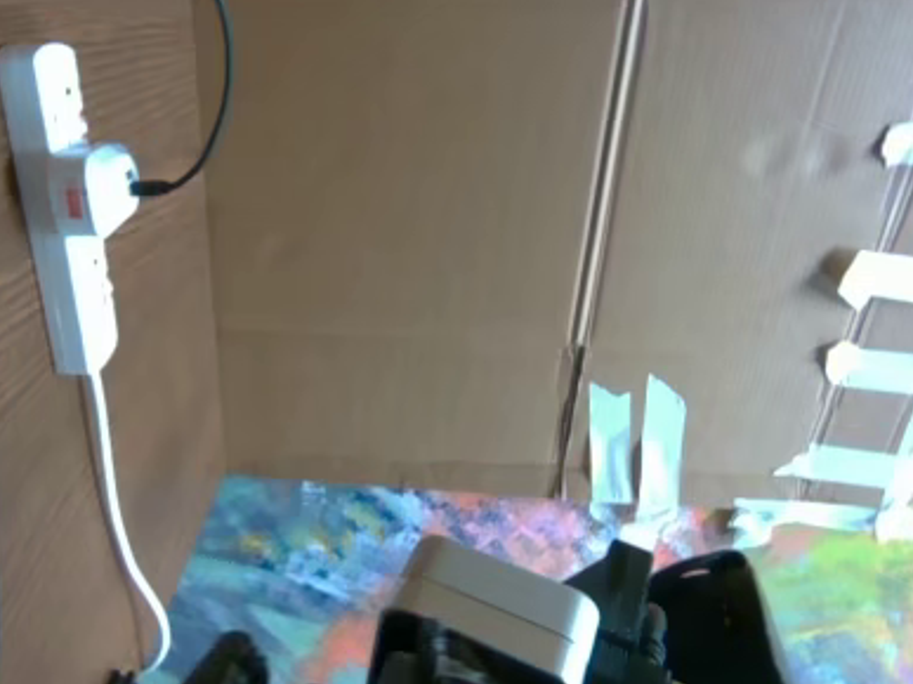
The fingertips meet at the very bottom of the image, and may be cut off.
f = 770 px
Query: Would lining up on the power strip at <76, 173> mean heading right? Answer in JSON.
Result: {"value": false}
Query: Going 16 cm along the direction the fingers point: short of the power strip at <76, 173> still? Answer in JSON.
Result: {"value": true}
